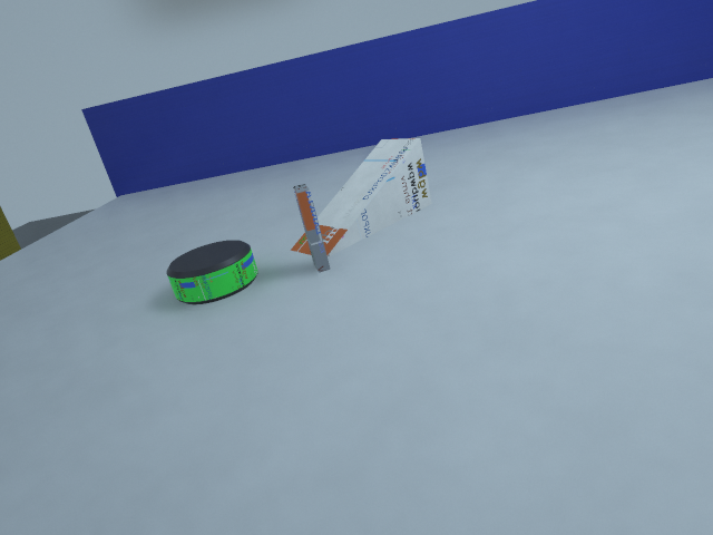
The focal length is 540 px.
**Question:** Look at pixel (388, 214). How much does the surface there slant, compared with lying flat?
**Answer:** 90°

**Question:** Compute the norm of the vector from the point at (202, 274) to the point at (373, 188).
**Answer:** 21.1 cm

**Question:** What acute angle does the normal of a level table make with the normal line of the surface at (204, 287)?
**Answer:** 90°

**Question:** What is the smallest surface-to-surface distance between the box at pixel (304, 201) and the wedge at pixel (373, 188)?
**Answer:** 0.4 cm

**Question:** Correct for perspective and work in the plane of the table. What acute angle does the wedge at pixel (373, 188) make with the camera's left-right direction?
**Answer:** 41°

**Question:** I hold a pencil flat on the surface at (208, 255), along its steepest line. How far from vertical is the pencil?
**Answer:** 90°

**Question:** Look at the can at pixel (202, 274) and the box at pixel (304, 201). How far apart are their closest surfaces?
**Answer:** 5.7 cm

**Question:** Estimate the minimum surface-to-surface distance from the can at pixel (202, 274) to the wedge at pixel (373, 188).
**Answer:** 5.2 cm

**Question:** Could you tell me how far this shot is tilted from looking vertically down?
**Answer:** 68°

